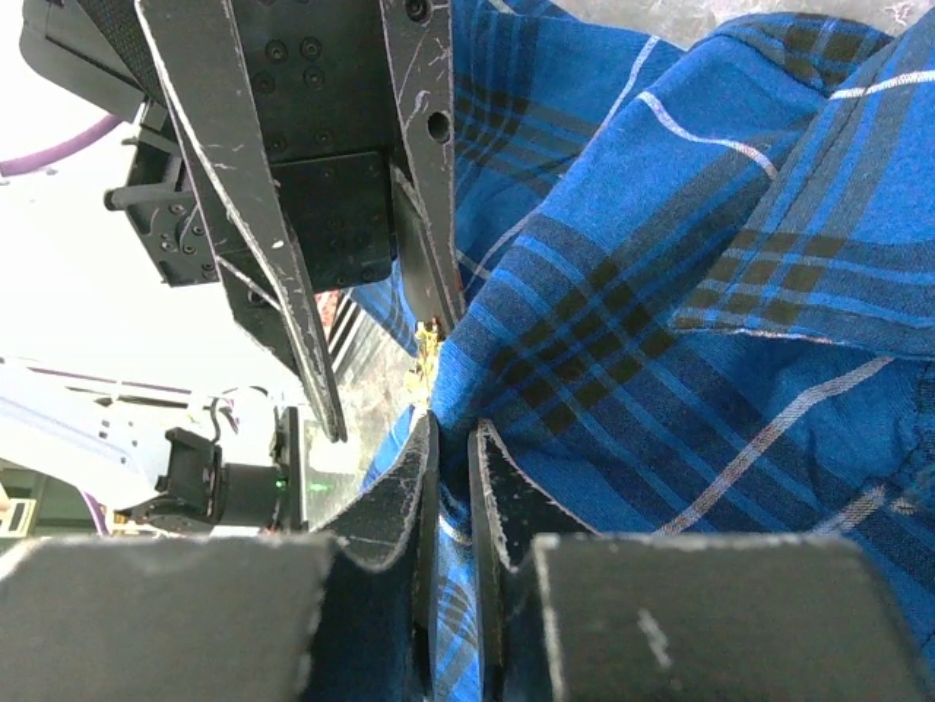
Would a robot that believes the clothing seen at (658, 291) is further left than the brooch seen at (427, 344) in this view be mistaken? Yes.
Compared with panning right, does panning the camera left carry more or less chance of the clothing seen at (658, 291) blocking the middle of the view? Less.
